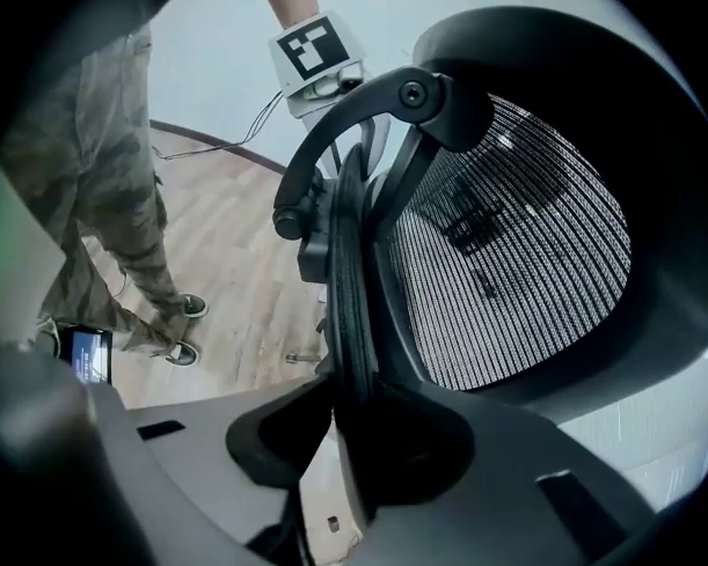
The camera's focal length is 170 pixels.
Which is the more faraway one, the point at [294, 249] or the point at [275, 313]? Use a full sentence.
Depth comparison of the point at [294, 249] and the point at [275, 313]: the farther is the point at [294, 249].
How far do you reckon the point at [382, 140] is from the point at [292, 269] (m)? No need to be exact. Use a full sentence.
The direct distance between the point at [382, 140] and the point at [292, 269] works out to 1.04 m.
What distance separates the point at [243, 264] from the point at [203, 219] (m)? No need to be exact. Use a full sentence.
The actual distance between the point at [243, 264] and the point at [203, 219] is close to 0.45 m.
Depth of the point at [243, 264] from the viewer (m)? No need to be exact. Use a full sentence.
From the viewpoint of this photo, the point at [243, 264] is 0.94 m away.
Could you tell me how far apart the point at [206, 272] and the point at [275, 313] really are (m)? No need to be exact. Use a full sentence.
As the crow flies, the point at [206, 272] to the point at [275, 313] is 0.45 m.
depth from camera for the point at [206, 272]
(Unit: m) No need to be exact. Use a full sentence.
The distance from the camera to the point at [206, 272] is 0.79 m.
Let me know the depth of the point at [382, 140]. (Unit: m) No need to be exact. Use a full sentence.
The point at [382, 140] has a depth from the camera of 0.18 m.
How far off is the point at [292, 269] from whoever took this picture (m)? No need to be exact. Use a full sentence.
The image puts the point at [292, 269] at a depth of 1.12 m.
